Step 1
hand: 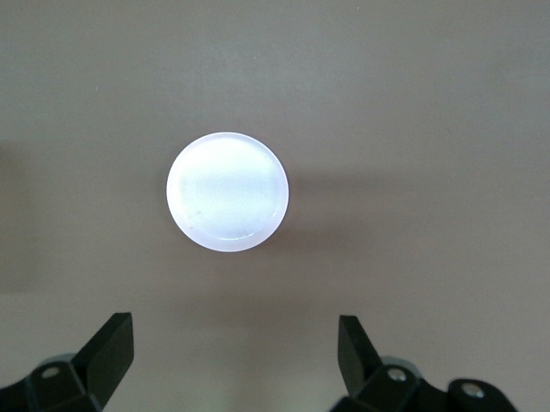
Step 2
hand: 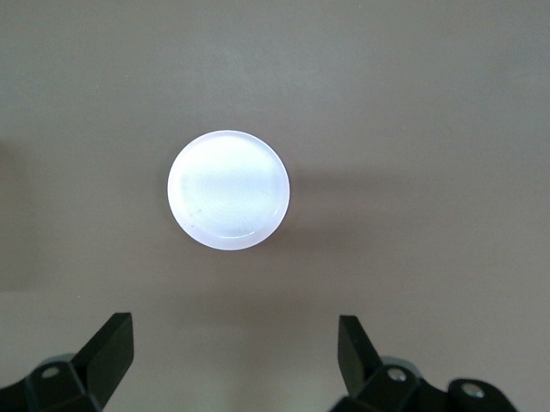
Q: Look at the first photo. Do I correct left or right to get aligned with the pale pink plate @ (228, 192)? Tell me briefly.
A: Easy: left.
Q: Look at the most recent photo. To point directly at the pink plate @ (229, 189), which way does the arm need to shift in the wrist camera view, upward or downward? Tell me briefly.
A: The gripper should go up.
